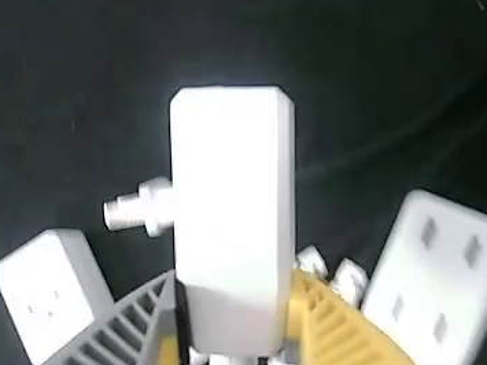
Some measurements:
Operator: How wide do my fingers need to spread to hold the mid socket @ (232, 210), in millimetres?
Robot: 24 millimetres
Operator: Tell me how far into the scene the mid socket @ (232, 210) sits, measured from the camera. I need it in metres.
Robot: 0.122 metres
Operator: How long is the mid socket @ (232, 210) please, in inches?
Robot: 2.1 inches
